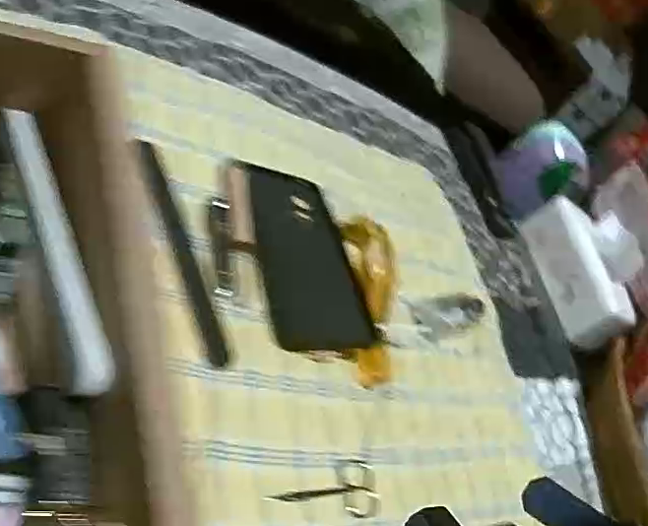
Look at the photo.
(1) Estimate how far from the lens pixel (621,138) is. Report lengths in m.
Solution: around 0.893 m
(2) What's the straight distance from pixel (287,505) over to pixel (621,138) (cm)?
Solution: around 84.5 cm
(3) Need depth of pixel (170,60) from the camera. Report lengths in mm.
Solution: around 490 mm
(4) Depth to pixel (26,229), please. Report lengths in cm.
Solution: around 24.9 cm
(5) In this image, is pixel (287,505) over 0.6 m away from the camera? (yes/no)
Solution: no
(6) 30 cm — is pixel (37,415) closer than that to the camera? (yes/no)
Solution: yes
